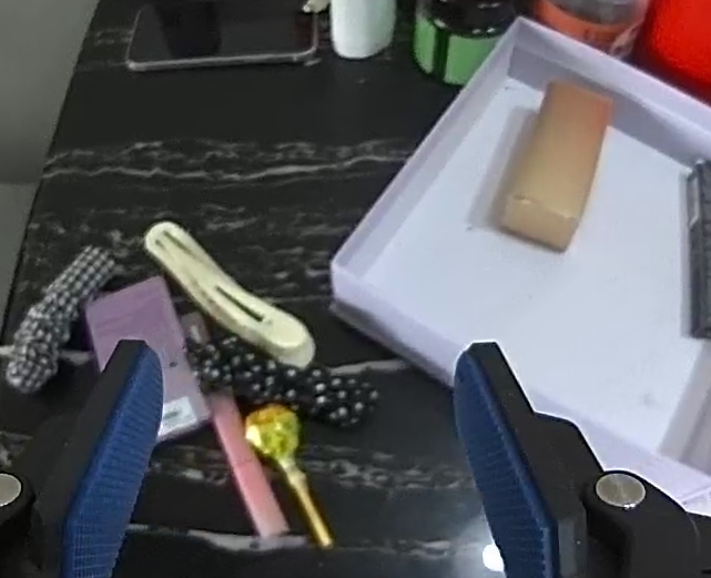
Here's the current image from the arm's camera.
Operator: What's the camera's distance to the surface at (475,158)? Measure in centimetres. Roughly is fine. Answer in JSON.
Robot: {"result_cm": 43}
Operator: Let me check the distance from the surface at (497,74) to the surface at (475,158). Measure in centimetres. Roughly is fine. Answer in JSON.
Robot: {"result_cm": 6}
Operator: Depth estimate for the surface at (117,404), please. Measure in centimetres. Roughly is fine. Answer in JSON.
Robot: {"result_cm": 10}
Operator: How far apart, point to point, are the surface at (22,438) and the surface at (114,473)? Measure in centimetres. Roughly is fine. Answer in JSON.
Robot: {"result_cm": 31}
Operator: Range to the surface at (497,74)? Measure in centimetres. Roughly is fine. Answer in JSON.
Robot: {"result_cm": 43}
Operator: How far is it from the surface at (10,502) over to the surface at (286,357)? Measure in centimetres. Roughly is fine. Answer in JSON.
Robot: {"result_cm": 29}
